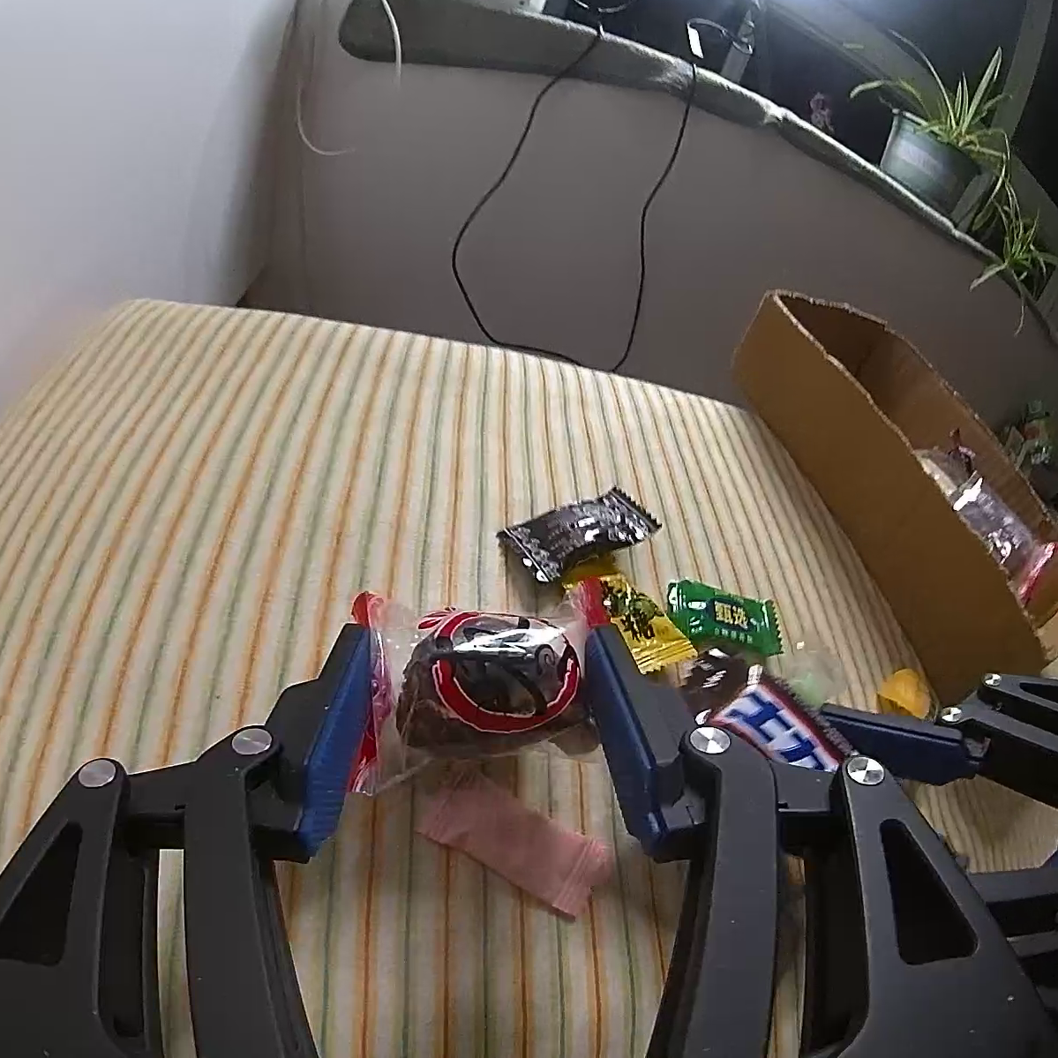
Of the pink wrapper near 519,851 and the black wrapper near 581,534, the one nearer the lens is the pink wrapper.
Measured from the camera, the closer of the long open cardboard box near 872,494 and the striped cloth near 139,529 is the striped cloth.
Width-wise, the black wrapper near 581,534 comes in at 2.2 centimetres.
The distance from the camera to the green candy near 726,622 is 17.1 centimetres.
